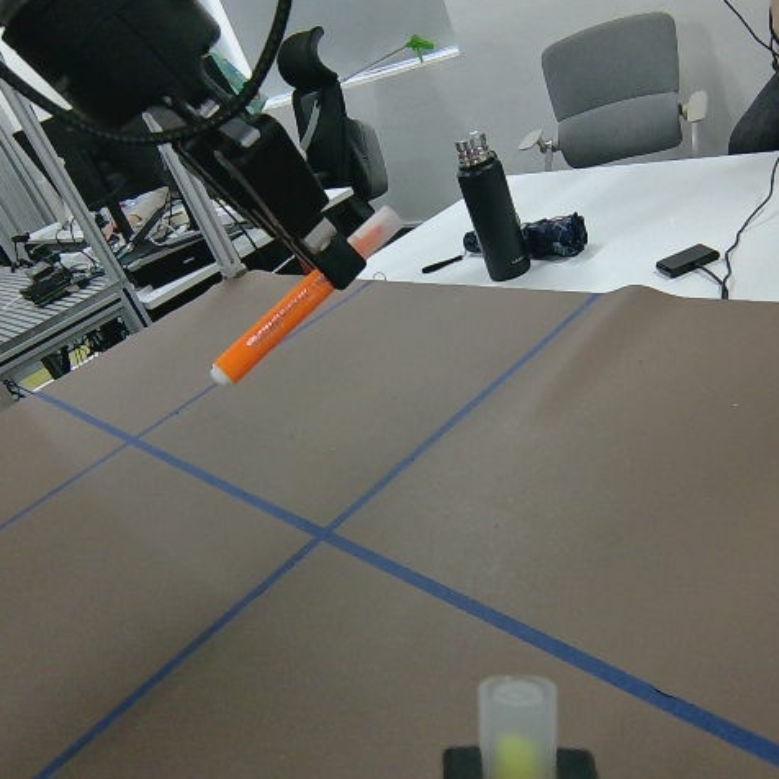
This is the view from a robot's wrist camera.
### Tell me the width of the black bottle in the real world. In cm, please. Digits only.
6.8

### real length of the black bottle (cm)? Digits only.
22.4

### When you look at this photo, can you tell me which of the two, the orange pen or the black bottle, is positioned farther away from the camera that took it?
black bottle

